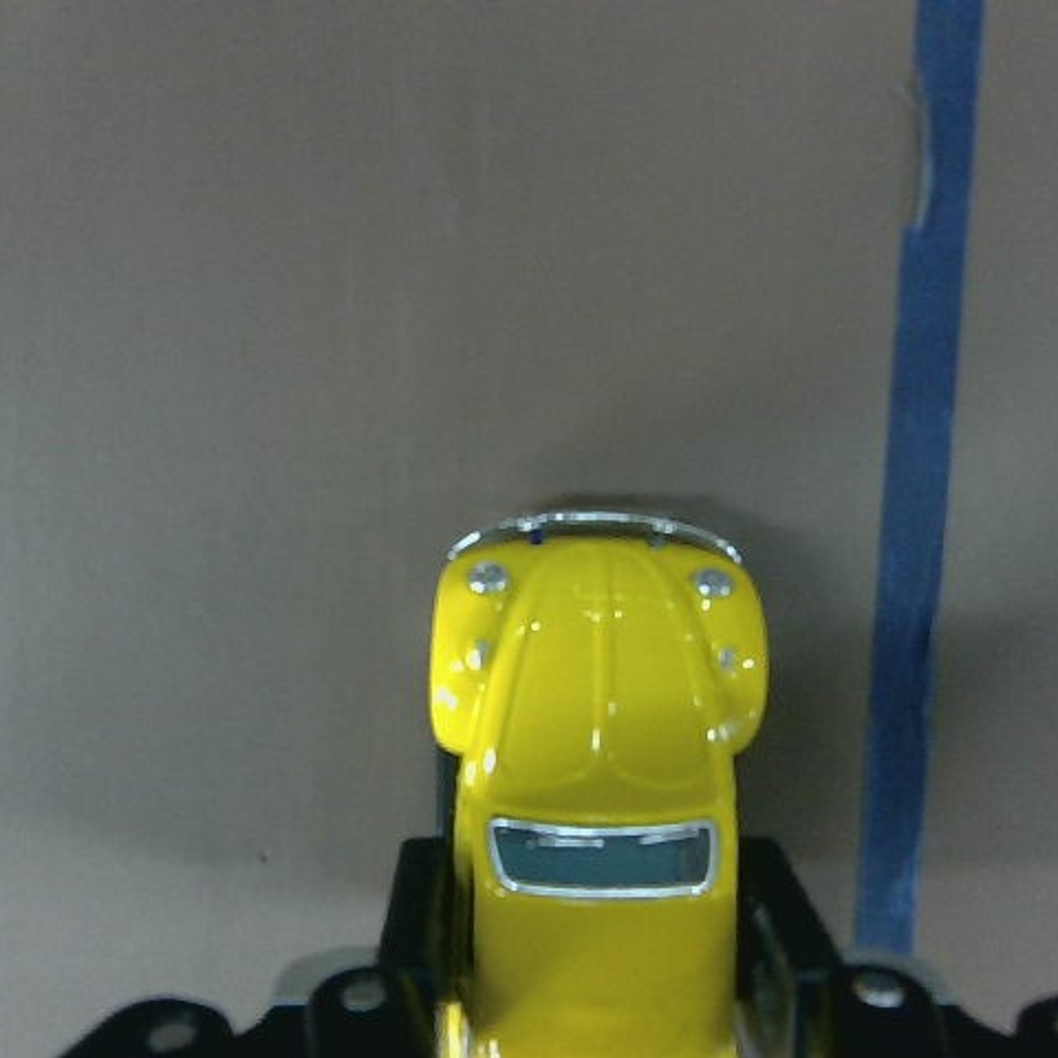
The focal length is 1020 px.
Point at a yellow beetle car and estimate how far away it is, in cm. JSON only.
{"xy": [598, 660], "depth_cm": 14.4}
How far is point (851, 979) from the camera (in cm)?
11.3
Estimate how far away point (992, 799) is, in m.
0.169
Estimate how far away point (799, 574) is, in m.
0.164
